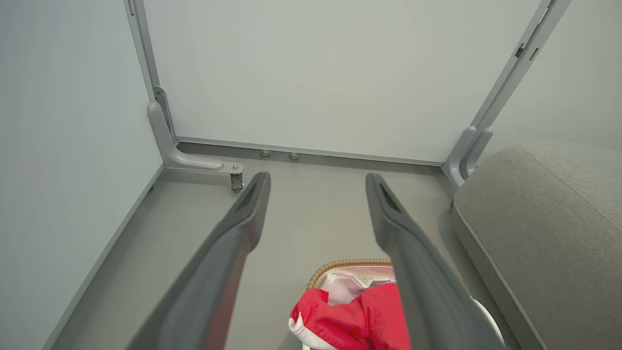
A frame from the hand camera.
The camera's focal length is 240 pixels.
- the spot at pixel column 59, row 141 observed depth (millimetres): 314
- camera distance the spot at pixel column 390, row 113 minus the basket at column 347, row 265 (millimetres): 308
- camera depth of the clothing at column 360, row 316 (millimetres): 363
- measured distance the basket at column 347, row 265 to the spot at pixel column 390, row 113 (millimetres): 493
- 3D dist the spot at pixel column 529, row 95 to the clothing at column 360, row 316 (millimetres): 843
